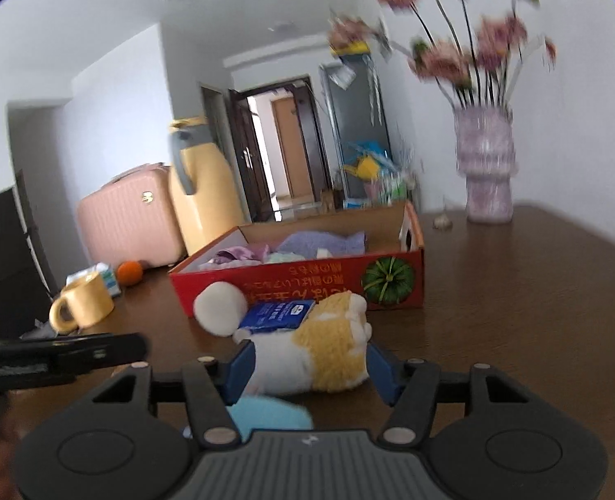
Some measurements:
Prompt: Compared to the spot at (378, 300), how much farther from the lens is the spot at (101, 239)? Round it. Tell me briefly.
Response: The spot at (101, 239) sits 13 inches further back.

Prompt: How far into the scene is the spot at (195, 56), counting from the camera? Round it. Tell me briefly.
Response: Roughly 122 inches from the viewpoint.

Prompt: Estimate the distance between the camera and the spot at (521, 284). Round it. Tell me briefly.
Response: About 12 inches from the camera.

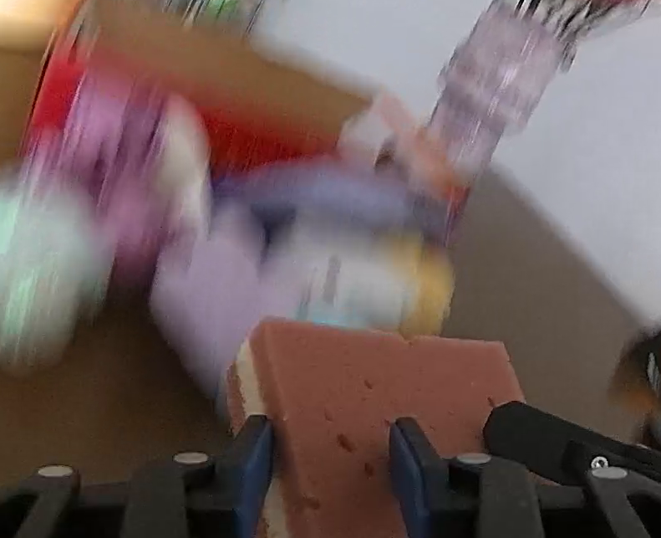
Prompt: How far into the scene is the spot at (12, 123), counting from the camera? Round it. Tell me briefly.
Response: Roughly 15 inches from the viewpoint.

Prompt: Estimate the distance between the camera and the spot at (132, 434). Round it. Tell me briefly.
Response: About 9 inches from the camera.

